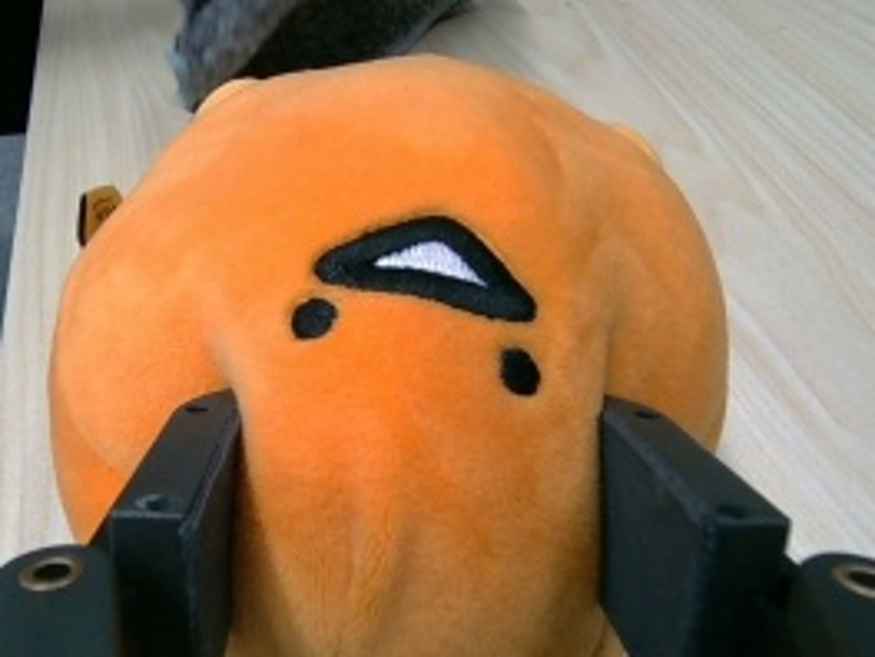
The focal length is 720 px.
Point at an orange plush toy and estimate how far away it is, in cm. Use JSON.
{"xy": [396, 253], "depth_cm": 8.5}
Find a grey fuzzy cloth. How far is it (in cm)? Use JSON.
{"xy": [260, 34], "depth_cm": 27.1}
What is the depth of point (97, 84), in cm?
34.8
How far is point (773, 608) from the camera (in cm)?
6.6
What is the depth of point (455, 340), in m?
0.081
